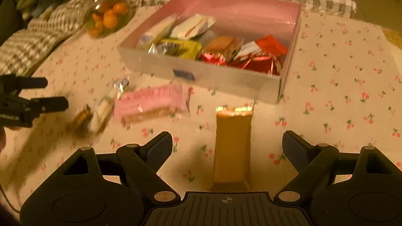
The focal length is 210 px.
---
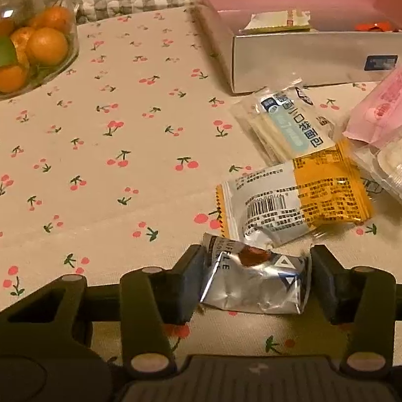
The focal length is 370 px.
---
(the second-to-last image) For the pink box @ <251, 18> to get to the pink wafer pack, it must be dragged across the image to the left.
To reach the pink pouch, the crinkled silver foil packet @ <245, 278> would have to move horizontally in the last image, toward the right.
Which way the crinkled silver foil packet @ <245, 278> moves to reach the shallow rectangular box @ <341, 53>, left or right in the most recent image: right.
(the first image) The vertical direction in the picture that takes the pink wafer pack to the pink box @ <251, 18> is up.
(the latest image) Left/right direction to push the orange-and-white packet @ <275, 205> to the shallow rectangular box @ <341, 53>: right.
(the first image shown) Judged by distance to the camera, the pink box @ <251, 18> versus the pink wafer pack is farther.
